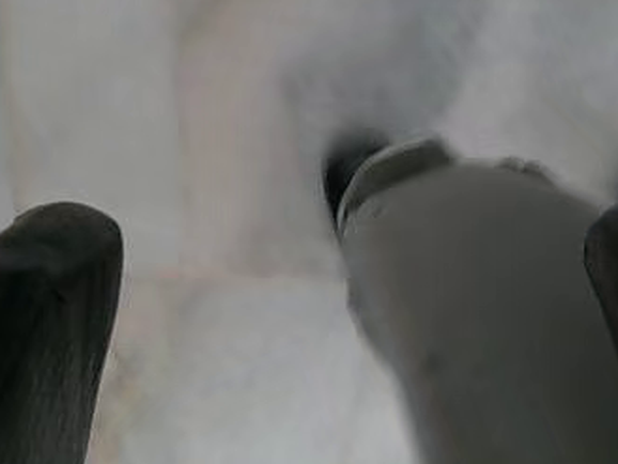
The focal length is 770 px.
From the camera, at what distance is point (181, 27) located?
61.1 centimetres

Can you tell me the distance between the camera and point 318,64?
61.6 centimetres

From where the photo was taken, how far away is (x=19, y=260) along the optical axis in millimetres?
77

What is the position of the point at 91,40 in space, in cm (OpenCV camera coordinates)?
(-17.8, -15.7, 61.4)

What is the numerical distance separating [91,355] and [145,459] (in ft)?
2.10

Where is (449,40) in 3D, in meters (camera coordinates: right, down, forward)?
(0.116, -0.157, 0.613)

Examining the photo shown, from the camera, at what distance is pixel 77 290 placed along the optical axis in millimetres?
80

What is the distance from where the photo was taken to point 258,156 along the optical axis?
0.63 metres

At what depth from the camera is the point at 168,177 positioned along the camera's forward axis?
2.083ft

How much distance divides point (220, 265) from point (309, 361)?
113mm

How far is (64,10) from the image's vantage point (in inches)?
23.98

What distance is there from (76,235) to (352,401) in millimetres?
603

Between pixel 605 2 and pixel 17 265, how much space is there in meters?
0.62

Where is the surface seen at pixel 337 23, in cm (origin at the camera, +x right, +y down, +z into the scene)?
(2.4, -17.0, 61.0)

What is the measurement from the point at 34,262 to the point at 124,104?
57.0 centimetres

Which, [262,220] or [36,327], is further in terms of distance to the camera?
[262,220]

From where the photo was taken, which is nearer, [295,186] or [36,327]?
[36,327]

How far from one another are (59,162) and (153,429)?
247mm

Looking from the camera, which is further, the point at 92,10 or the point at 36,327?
the point at 92,10

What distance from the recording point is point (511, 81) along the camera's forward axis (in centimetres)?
61.9

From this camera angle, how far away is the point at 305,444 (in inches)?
26.80
